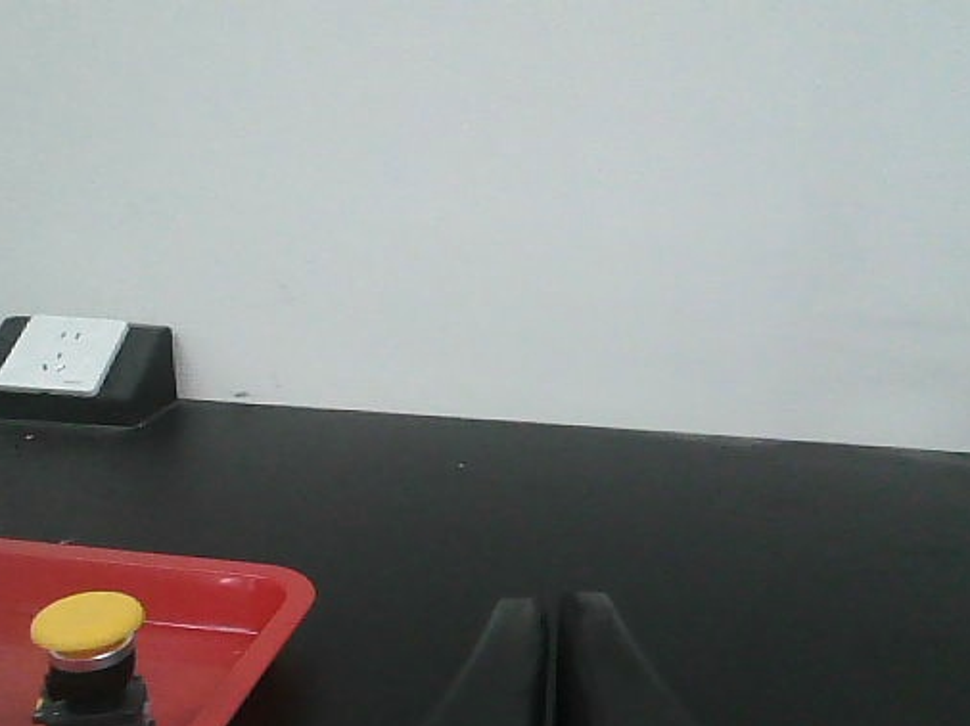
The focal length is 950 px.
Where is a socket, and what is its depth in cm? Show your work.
Position in the image: (64, 355)
Endpoints: (10, 351), (113, 359)
Span in pixels = sqrt((113 - 10)**2 + (359 - 351)**2) = 103 px
True span ~ 8.9 cm
Depth = focal length * true span / span in pixels = 950 * 8.9 / 103 = 82.1 cm
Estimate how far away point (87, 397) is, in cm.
80.3
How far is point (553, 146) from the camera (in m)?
0.808
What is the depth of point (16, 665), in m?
0.464
